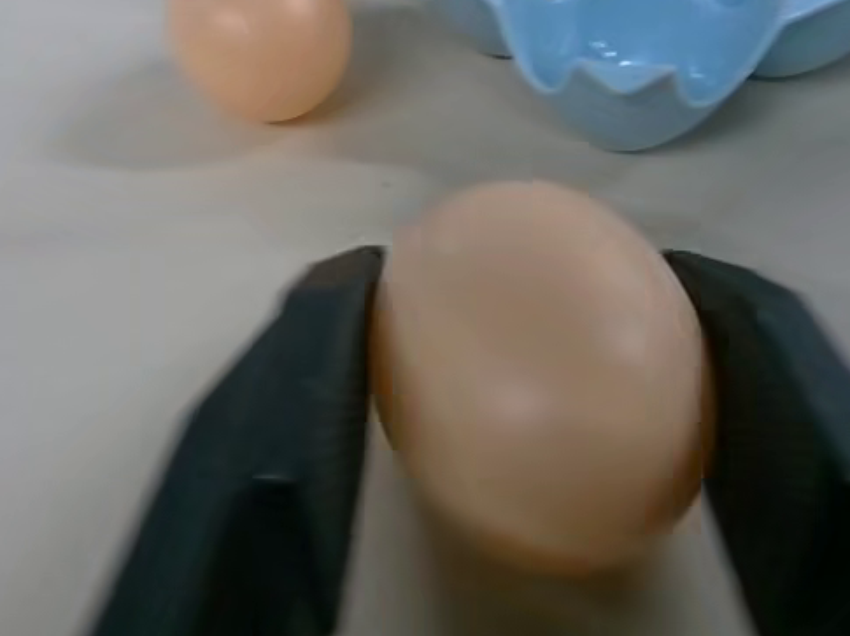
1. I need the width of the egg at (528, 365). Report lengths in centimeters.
Around 3.7 cm
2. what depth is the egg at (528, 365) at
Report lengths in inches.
Around 2.9 in
